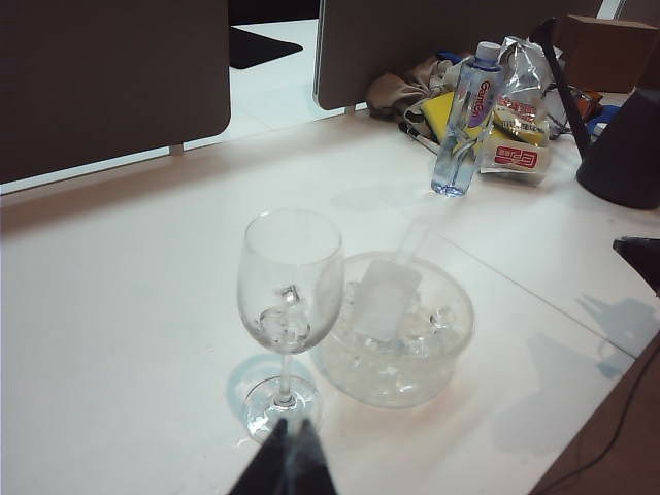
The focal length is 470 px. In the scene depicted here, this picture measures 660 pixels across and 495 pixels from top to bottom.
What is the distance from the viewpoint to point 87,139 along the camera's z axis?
67.4 centimetres

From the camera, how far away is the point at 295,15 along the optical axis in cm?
168.7

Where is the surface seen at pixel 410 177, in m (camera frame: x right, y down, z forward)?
(0.126, -0.124, 0.819)

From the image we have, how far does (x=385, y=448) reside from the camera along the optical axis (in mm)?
411

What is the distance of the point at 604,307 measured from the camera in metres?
0.593

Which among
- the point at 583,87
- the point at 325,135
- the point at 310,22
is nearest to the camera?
the point at 325,135

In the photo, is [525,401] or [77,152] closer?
[525,401]

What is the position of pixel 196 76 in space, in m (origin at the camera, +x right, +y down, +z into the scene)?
(-0.221, -0.268, 0.731)

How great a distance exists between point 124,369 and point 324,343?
0.640ft

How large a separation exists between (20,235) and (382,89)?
692mm

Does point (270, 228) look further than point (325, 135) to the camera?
No

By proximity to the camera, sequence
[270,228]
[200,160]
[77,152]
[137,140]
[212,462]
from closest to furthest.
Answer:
[270,228] → [212,462] → [77,152] → [137,140] → [200,160]

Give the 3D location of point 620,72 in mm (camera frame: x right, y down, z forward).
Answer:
(784, -491, 1310)

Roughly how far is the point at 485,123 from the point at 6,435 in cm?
68.4

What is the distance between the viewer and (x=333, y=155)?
854mm

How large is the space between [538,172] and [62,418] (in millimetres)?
764

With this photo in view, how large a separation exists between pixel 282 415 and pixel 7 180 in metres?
0.510

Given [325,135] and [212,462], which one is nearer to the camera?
[212,462]

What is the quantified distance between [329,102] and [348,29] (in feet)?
0.464

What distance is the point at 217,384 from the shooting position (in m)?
0.444

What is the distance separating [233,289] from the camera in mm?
550

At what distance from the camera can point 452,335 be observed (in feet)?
1.491

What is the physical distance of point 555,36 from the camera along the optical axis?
129.8cm
